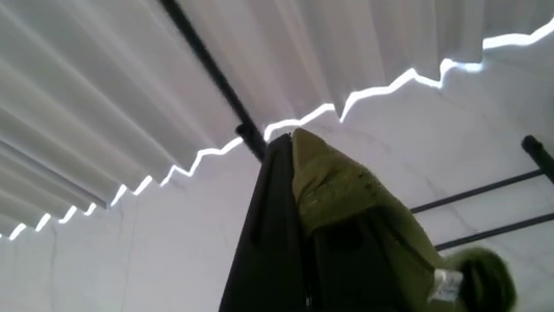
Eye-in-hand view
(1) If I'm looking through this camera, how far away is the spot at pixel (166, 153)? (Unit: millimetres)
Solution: about 1600 mm
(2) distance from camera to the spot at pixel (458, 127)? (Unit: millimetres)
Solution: about 1302 mm
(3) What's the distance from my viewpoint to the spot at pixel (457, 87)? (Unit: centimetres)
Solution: about 139.5 cm
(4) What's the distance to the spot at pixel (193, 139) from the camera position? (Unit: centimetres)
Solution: about 162.7 cm
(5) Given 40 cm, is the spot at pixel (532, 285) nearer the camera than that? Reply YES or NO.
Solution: NO
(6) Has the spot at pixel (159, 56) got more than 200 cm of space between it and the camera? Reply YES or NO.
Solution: NO
